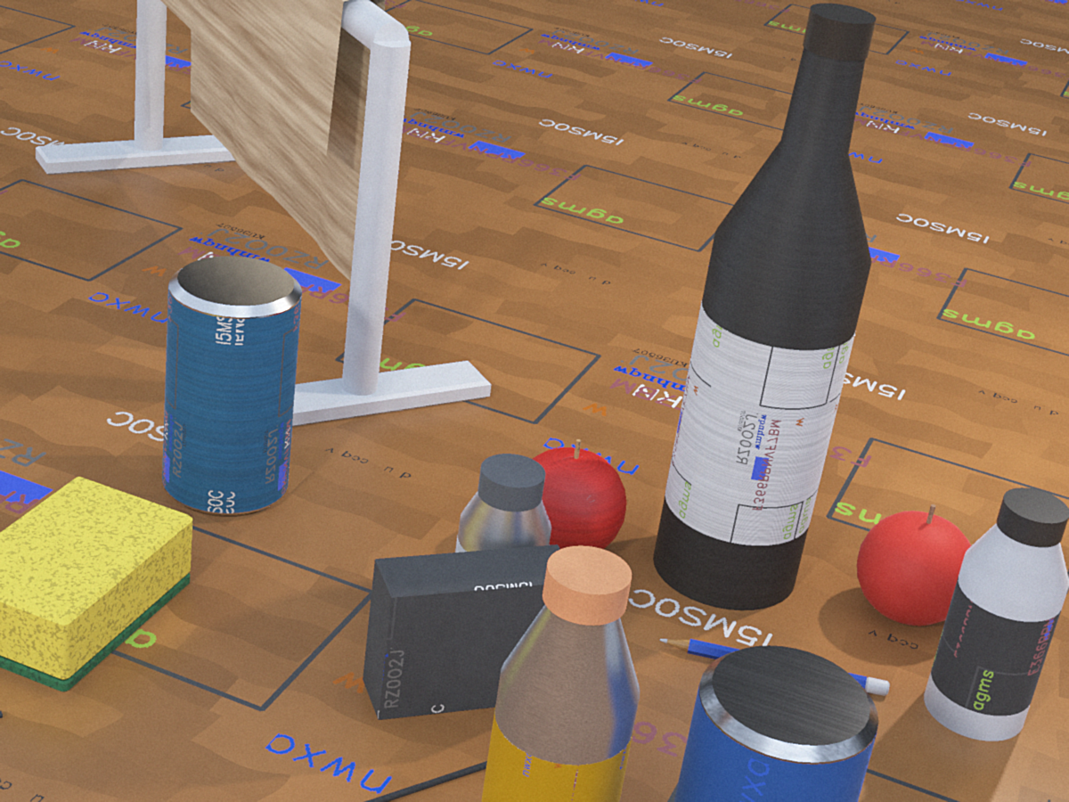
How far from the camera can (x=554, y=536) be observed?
35.33 inches

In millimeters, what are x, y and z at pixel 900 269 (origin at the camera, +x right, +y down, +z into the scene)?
(275, -99, 1330)

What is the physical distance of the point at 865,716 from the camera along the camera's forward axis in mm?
638

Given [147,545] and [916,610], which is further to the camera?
[916,610]

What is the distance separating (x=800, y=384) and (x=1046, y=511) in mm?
127

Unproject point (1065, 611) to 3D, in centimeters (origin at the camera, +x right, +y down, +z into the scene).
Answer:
(28.3, 11.2, 94.3)

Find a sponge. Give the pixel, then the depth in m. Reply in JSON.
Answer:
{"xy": [85, 578], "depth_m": 0.791}

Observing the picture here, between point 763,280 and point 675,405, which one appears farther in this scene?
point 675,405

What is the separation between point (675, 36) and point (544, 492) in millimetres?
998

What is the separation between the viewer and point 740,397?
85.0 cm

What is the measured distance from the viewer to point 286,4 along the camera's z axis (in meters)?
1.02

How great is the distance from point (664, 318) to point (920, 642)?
0.37 metres

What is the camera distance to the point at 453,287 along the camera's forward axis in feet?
3.94

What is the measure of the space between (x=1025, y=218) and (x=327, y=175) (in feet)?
2.15

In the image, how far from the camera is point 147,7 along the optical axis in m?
1.26

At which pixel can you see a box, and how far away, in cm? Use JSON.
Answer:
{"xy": [448, 626], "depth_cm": 77.7}

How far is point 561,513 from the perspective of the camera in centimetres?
89.2

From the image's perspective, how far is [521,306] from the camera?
3.902 feet

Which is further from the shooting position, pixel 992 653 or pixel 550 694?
pixel 992 653
